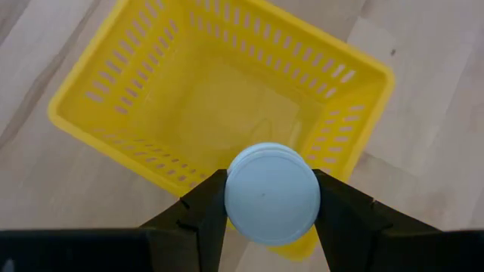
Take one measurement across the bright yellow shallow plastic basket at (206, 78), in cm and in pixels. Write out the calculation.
Physical span: about 15.1 cm
Edges: (98, 33), (353, 167)
Span in pixels = sqrt((353 - 98)^2 + (167 - 33)^2) = 288 px
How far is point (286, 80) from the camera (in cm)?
18.3
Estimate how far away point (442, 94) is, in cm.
19.0
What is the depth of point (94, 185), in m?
0.176
